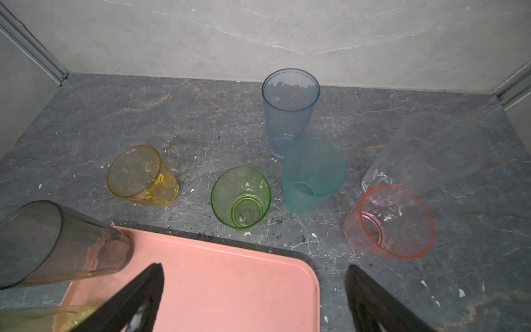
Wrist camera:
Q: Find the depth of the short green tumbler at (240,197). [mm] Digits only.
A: 342
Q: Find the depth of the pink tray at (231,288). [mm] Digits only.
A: 282
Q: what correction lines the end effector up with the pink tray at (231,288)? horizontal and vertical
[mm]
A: 31 to the left, 195 down
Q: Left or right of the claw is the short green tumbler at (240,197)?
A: left
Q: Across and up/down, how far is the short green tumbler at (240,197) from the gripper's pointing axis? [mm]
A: 21 to the left, 115 down
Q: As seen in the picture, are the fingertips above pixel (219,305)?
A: yes
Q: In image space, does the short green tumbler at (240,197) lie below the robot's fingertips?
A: no
